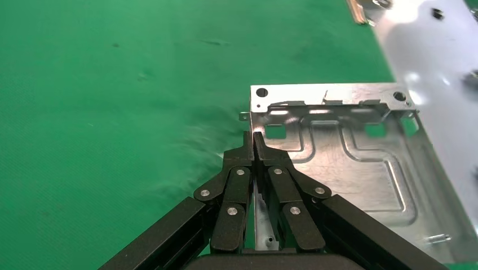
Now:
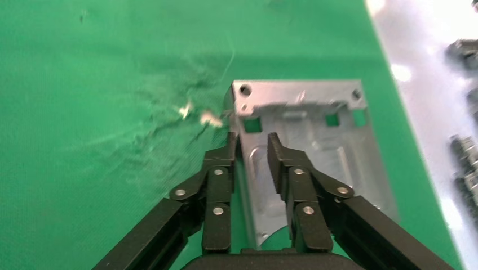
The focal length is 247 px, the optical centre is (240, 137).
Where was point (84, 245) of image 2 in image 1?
out of view
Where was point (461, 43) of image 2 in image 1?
[475, 72]
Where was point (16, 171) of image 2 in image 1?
[91, 215]
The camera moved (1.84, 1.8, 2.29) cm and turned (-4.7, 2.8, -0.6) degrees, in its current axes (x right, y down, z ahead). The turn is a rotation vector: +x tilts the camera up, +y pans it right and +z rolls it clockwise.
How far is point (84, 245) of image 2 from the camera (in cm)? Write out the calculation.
In image 1: out of view, so can't triangulate
Depth ≈ 13.4 cm
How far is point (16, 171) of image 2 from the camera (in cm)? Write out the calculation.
In image 1: (91, 215)
Lens distortion: small
With the camera's turn undone = (91, 215) rotated by (4.7, -2.8, 0.6) degrees = (77, 194)
Disparity in x = 77 - 16 = 61 px
Pixels from centre = 77 - 240 = -163 px
Depth = (focal length × move right - pixels from centre × move ahead) / disparity = (247 × 1.84 - (-163) × 2.29) / 61 = (454.48 - (-373.27)) / 61 = 827.75 / 61 = 13.6 cm
